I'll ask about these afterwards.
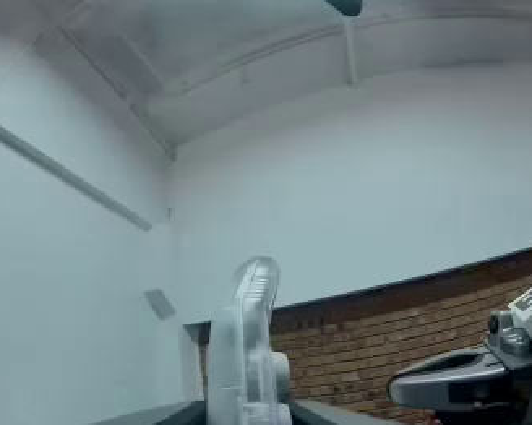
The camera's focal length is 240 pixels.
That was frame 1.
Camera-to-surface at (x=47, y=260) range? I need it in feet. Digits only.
3.1
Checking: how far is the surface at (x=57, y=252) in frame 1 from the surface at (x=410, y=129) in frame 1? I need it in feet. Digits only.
8.6
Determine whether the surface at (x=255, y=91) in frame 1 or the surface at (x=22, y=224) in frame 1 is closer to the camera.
surface at (x=22, y=224) in frame 1
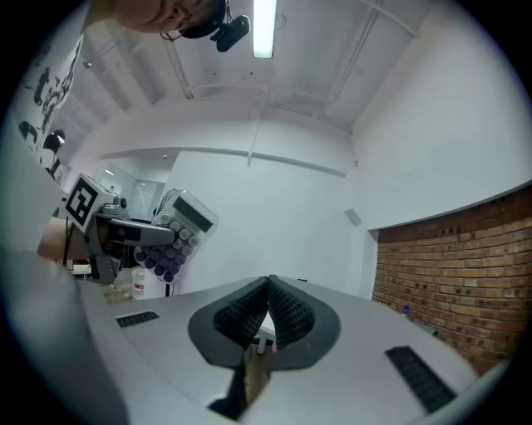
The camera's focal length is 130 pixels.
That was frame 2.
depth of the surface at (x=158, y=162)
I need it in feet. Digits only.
10.7
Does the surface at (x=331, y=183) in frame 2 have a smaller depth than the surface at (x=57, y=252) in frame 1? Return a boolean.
False
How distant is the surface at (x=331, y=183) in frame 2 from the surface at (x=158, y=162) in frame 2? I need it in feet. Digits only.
16.2
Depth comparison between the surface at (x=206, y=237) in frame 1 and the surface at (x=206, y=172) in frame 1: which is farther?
surface at (x=206, y=172) in frame 1
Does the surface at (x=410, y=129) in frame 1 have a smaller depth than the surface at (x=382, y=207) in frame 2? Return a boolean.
False
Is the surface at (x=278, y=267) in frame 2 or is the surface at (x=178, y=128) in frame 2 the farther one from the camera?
surface at (x=178, y=128) in frame 2
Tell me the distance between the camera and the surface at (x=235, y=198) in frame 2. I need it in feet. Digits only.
4.8
